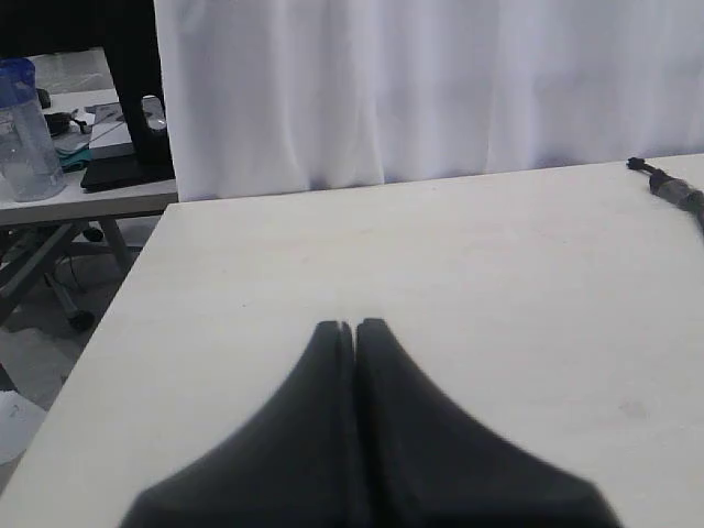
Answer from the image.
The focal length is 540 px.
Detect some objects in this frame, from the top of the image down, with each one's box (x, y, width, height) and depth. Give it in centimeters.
- white curtain: [155, 0, 549, 200]; 60.9 cm
- black monitor: [0, 0, 172, 166]; 66.9 cm
- clear plastic bottle: [0, 58, 65, 143]; 71.3 cm
- black cable connector: [627, 157, 77, 74]; 56.0 cm

